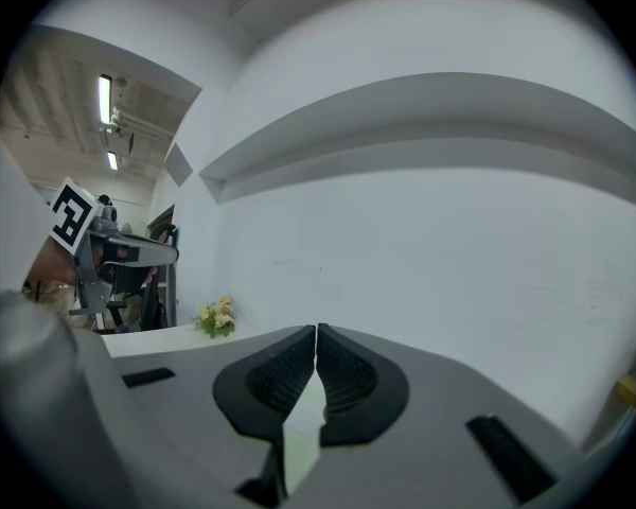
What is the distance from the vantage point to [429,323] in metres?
0.314

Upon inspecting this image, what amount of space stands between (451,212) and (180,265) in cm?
116.3

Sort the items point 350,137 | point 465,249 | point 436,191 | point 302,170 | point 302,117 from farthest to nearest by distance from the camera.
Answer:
point 302,170
point 350,137
point 302,117
point 436,191
point 465,249

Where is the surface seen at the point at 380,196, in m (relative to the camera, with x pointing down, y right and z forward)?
(-0.153, 0.165, 0.393)

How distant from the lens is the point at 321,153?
19.57 inches

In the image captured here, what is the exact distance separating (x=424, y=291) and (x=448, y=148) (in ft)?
1.217

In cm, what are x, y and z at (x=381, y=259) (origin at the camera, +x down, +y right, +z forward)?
(1.3, 15.8, 38.6)

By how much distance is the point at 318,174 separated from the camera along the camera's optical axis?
500 millimetres

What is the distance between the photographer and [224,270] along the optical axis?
77.5cm

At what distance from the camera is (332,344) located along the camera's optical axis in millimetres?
87

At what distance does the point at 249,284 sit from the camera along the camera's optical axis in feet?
2.136

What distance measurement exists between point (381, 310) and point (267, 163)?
72.4 centimetres

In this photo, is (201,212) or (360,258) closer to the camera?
(360,258)

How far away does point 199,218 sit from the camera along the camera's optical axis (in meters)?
0.802

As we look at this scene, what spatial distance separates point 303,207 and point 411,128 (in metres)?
0.415

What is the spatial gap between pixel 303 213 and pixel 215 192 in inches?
28.23

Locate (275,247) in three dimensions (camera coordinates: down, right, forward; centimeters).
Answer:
(-2.5, -15.9, 58.2)

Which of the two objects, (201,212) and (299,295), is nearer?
(299,295)

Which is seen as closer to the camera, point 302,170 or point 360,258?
point 360,258

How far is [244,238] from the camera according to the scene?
0.693 m

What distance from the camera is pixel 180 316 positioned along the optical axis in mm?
726

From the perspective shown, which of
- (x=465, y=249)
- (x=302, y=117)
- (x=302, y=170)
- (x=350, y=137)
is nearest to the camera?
(x=465, y=249)

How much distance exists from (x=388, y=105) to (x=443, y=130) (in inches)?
6.63
